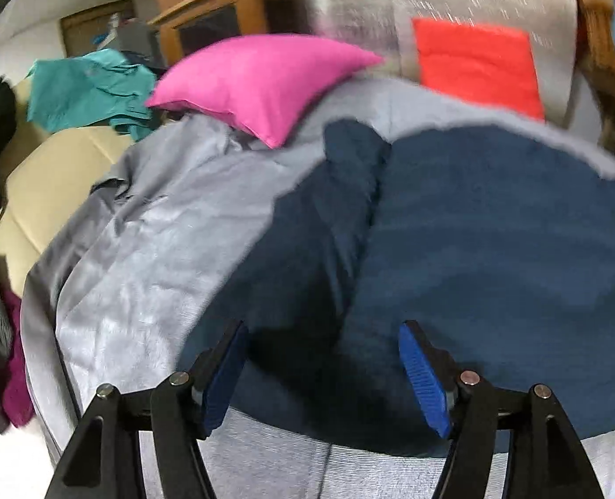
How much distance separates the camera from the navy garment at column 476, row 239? It's about 15.7 centimetres away.
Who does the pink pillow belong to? The photo can't tell me who owns the pink pillow.
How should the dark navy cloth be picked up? Pinch a raised fold and lift gently.
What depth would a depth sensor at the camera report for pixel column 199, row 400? 6.5 centimetres.
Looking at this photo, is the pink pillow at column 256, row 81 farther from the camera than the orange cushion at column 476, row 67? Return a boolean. false
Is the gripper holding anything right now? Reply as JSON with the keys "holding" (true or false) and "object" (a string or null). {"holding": false, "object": null}
